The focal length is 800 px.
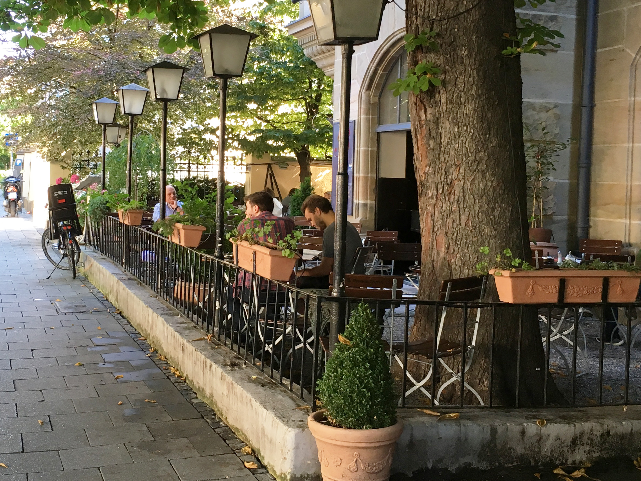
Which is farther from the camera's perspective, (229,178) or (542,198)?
(229,178)

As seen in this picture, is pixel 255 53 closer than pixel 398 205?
No

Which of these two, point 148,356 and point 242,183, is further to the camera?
point 242,183

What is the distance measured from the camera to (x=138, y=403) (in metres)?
5.56

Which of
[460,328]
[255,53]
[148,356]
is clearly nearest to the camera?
[460,328]

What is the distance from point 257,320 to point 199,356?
2.02 feet

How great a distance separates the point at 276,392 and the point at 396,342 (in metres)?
1.61

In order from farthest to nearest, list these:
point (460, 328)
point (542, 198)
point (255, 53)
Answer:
point (255, 53) → point (542, 198) → point (460, 328)

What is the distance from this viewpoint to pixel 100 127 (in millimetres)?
19798

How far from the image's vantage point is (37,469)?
422 cm

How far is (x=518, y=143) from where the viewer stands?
5.15 m

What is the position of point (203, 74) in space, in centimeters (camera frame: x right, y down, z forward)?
(-291, -411, 1962)

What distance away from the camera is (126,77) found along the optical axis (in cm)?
1908

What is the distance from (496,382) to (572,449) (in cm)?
68

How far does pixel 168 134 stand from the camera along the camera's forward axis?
20914 mm

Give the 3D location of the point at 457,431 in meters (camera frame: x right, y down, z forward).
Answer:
(0.72, 1.01, 4.28)

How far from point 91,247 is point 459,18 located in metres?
10.1

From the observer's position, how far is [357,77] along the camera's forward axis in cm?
1297

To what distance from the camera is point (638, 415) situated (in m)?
4.72

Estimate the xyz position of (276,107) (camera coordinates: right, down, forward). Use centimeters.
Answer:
(-137, -411, 2460)

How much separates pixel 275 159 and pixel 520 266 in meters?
22.2

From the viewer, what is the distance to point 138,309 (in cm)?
823

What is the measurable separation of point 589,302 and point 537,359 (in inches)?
23.0
